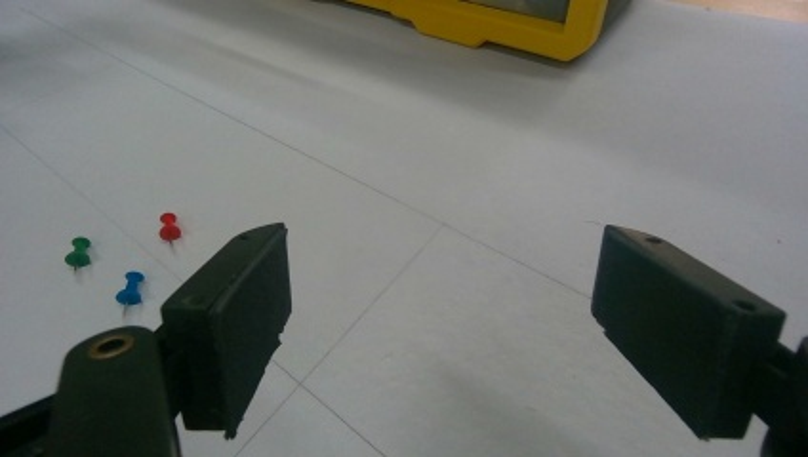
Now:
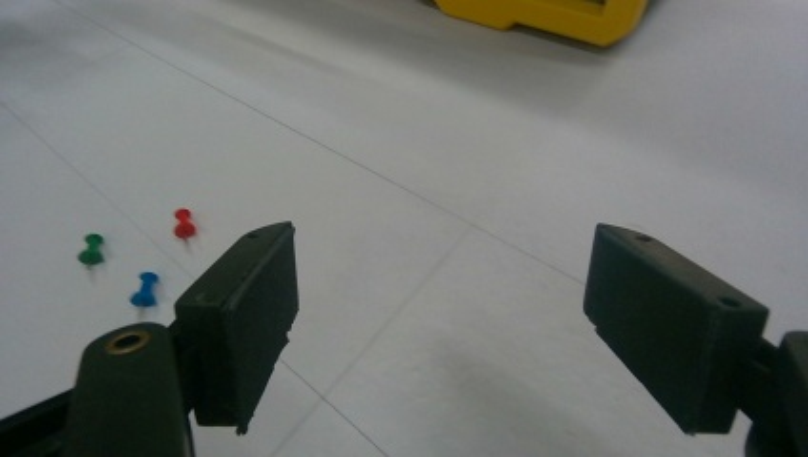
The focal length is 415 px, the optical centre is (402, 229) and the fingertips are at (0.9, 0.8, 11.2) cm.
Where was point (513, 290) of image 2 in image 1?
[481, 283]
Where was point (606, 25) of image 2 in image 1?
[568, 42]
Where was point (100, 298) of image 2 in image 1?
[86, 297]
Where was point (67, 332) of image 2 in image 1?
[53, 330]
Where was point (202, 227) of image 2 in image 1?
[187, 230]
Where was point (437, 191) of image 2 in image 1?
[410, 194]
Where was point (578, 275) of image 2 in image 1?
[542, 268]
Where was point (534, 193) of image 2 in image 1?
[502, 195]
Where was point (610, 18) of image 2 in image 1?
[571, 35]
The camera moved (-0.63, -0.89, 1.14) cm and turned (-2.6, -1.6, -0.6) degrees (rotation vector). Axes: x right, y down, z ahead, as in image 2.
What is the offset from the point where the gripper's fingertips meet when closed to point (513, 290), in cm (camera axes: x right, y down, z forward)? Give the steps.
In image 1: (481, 283)
Lens distortion: small
Corrected for the turn = (481, 283) rotated by (2.6, 1.6, 0.6) degrees = (492, 265)
Parallax in y = 265 - 290 = -25 px
Pixels from centre = 265 - 229 = 36 px
Depth = (focal length · move down - pixels from centre · move ahead) / parallax = (415 · (-0.89) - 36 · 1.14) / (-25) = (-369.35 - 41.04) / (-25) = -410.39 / (-25) = 16.4 cm
Right of the camera = (x - centre x) · depth / focal length = (513 - 402) · 16.4 / 415 = 4.4 cm
Down from the camera = (y - centre y) · depth / focal length = (290 - 229) · 16.4 / 415 = 2.4 cm
From the fingertips = (right, down, depth) - fingertips = (4.4, 2.4, 16.4) - (0.9, 0.8, 11.2) = (3.5, 1.6, 5.2) cm
Between the fingers? no
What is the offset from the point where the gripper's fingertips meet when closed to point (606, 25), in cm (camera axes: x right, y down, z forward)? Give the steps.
In image 1: (568, 42)
Lens distortion: small, but the parallax is too slight for a reliable depth
Estimated depth ≈ 23.6 cm
Right of the camera ≈ 11.8 cm
Down from the camera ≈ -11.7 cm
From the fingertips = (right, down, depth) - fingertips = (11.8, -11.7, 23.6) - (0.9, 0.8, 11.2) = (10.9, -12.5, 12.4) cm
Between the fingers? no
